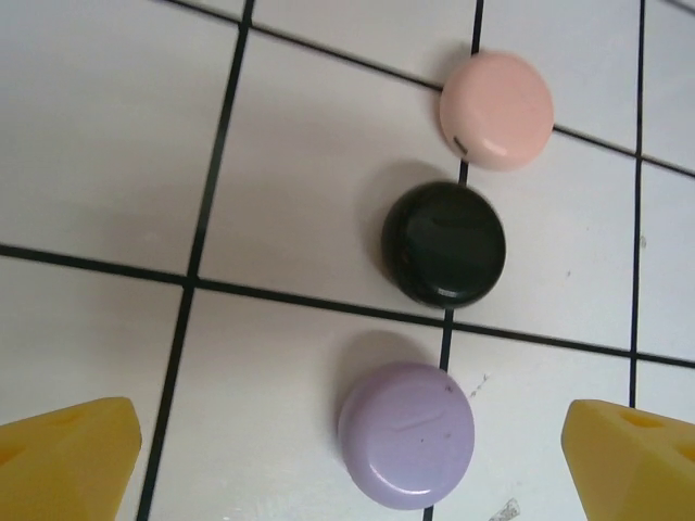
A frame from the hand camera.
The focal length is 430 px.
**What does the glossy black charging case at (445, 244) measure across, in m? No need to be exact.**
The glossy black charging case at (445, 244): about 0.05 m.

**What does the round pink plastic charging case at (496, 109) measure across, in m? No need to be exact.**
The round pink plastic charging case at (496, 109): about 0.05 m.

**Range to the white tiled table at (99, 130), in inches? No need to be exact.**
Maybe 6 in.

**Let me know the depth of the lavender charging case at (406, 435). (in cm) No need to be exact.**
14 cm, roughly.

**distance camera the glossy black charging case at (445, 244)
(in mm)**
About 156 mm.

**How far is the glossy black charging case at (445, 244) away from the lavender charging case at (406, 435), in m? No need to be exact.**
About 0.07 m apart.

